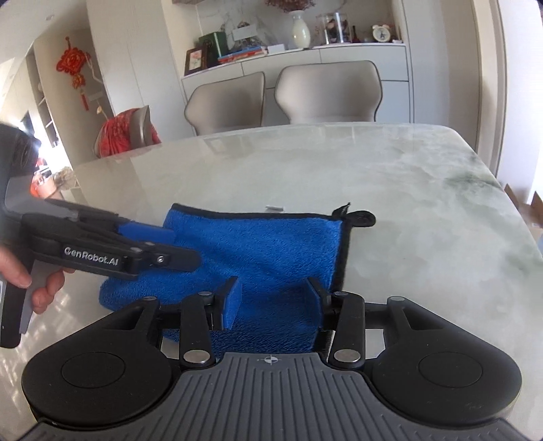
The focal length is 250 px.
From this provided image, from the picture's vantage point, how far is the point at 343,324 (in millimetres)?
74

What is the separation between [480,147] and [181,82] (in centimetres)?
172.6

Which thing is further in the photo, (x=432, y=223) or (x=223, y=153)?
(x=223, y=153)

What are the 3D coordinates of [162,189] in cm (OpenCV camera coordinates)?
(-18.6, -5.8, 39.8)

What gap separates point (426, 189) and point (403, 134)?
0.666ft

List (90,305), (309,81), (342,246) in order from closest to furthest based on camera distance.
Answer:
1. (342,246)
2. (90,305)
3. (309,81)

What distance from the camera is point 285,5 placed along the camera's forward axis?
3.207 feet

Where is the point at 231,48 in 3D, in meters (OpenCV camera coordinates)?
(-0.277, -1.181, 1.406)

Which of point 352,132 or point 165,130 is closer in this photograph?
point 352,132

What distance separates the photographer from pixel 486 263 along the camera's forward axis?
155 mm

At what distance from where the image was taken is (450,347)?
2.05 inches

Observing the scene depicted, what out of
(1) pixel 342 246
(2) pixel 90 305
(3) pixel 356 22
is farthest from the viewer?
(3) pixel 356 22

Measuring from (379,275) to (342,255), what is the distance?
1.39 inches

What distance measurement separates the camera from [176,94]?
1383 mm

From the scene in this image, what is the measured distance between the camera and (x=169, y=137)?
159.9 cm

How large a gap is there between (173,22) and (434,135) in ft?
5.281

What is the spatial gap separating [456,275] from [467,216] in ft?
0.284

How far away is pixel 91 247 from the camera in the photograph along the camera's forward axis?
0.115 metres

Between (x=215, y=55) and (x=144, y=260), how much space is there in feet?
5.296

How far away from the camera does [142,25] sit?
3.624 feet

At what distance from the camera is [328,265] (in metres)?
0.167

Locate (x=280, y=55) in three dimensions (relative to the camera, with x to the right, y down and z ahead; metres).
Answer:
(0.039, -0.839, 1.071)

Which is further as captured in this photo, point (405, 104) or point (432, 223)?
point (405, 104)
